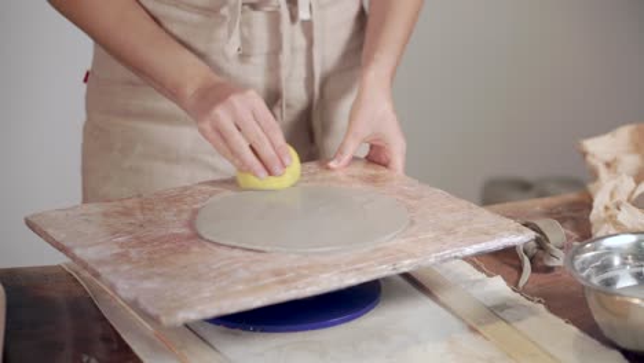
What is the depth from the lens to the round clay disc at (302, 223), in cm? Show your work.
Opposite edges: (195, 217), (409, 217)
Real size across the view ~ 21.5 cm
Size in the image = 409 - 195 = 214 px
Focal length ~ 1440 px
Distance from the camera = focal length * real size / size in the image = 1440 * 21.5 / 214 = 144.7 cm
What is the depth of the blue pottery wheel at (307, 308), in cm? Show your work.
Opposite edges: (209, 323), (380, 283)
Real size across the view ~ 17.2 cm
Size in the image = sqrt((380 - 209)**2 + (323 - 283)**2) = 176 px
Distance from the camera = focal length * real size / size in the image = 1440 * 17.2 / 176 = 140.7 cm
